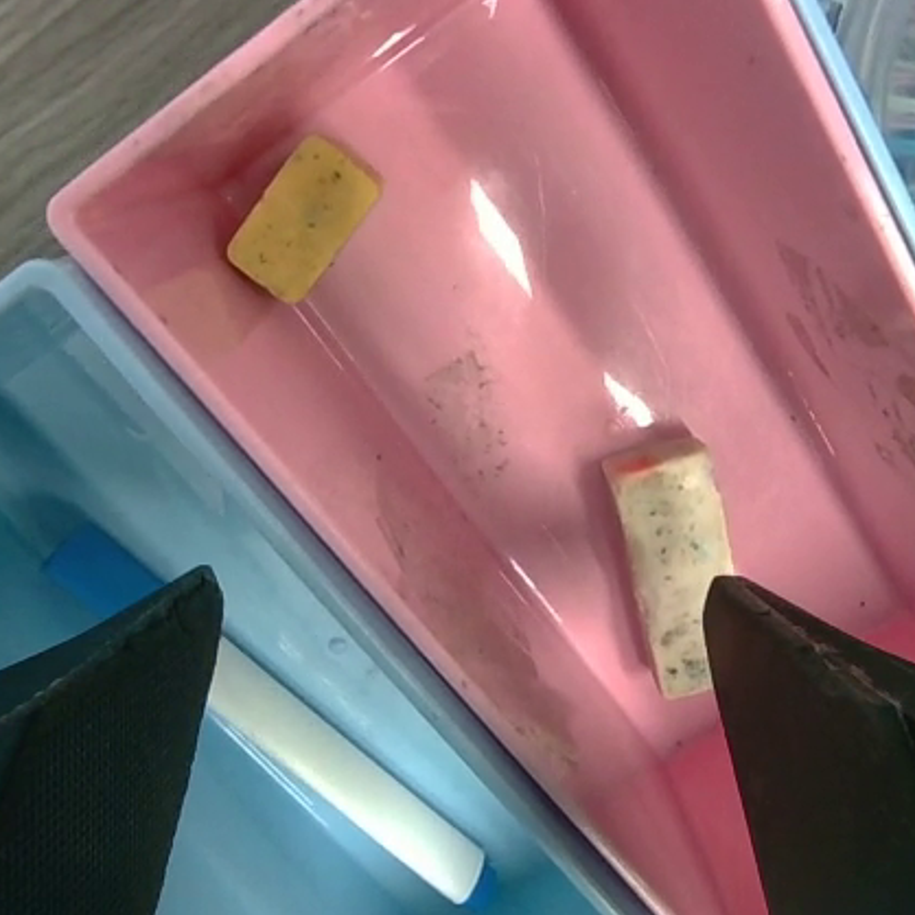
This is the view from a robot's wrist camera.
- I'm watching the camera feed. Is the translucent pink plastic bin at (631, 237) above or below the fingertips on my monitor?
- Above.
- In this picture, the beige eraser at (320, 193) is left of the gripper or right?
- Left.
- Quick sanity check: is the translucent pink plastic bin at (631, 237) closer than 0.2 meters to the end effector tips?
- Yep.
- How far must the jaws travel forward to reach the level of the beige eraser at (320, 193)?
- 4.3 centimeters.
